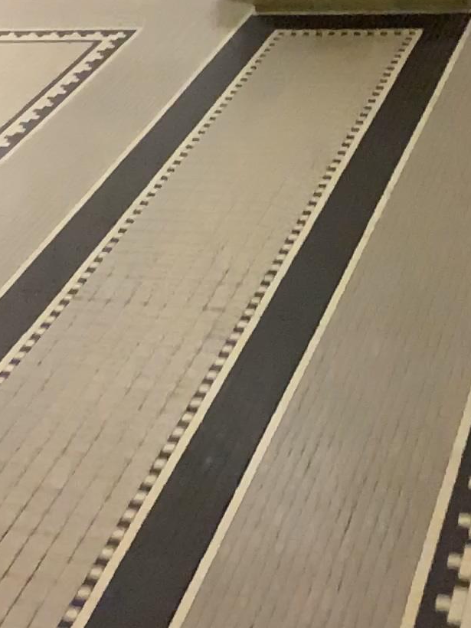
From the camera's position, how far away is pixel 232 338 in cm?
232

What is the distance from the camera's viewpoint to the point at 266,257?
253cm

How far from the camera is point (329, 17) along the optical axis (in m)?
3.60

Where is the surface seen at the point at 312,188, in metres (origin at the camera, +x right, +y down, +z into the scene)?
(0.18, -0.28, 2.74)

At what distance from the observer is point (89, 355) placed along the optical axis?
2.35m

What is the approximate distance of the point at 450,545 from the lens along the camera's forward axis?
5.92 feet

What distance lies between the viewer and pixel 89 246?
8.83 feet

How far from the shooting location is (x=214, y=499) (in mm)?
1972

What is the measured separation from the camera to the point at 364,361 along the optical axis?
2191 millimetres

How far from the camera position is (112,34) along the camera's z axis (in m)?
3.78
